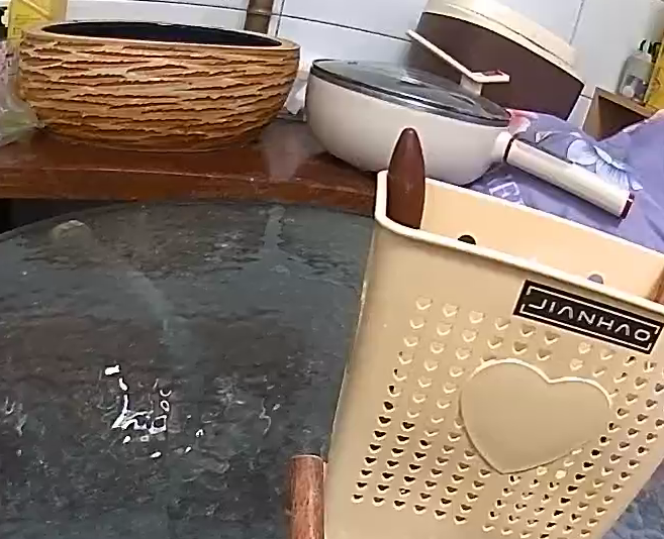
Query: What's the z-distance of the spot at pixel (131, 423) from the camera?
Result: It's 311 mm away.
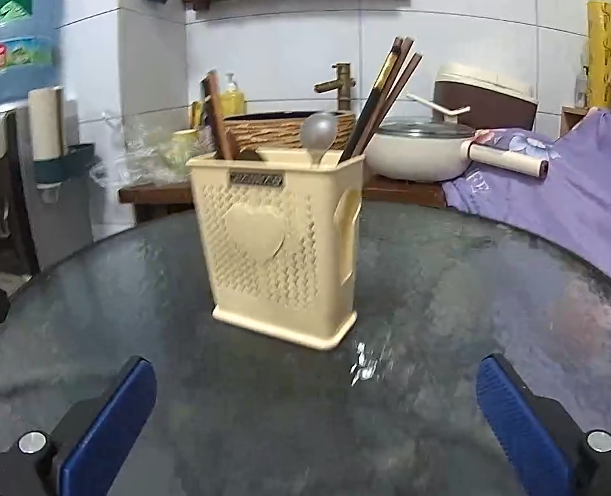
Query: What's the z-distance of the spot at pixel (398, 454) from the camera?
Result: It's 227 mm away.
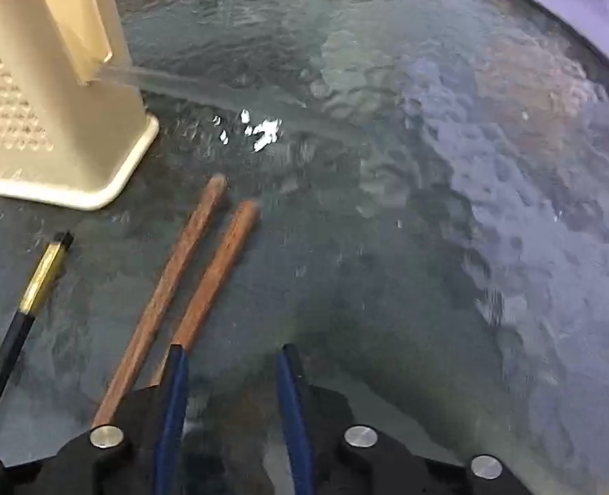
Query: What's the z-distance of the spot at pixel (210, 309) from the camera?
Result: It's 146 mm away.
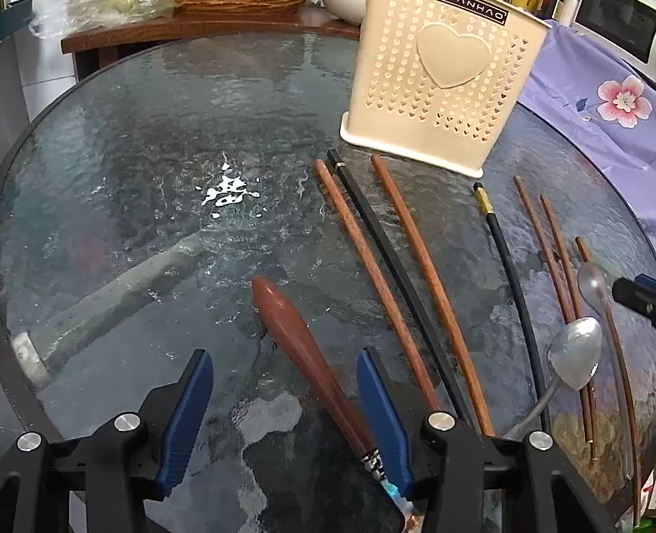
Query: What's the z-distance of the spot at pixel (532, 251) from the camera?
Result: It's 242 mm away.
